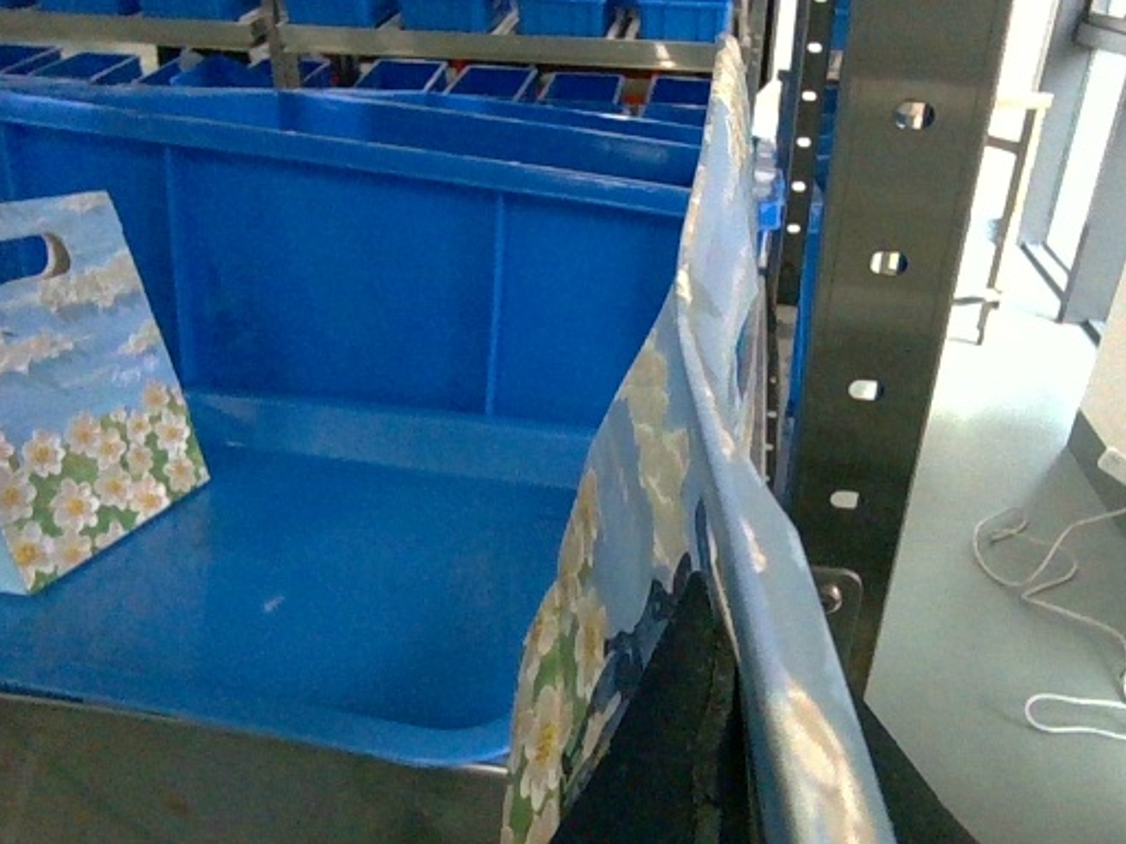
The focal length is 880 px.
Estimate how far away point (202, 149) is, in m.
0.471
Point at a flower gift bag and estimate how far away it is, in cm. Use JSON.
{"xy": [62, 425], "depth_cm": 37.8}
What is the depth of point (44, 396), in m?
0.371
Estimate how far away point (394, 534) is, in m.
0.430
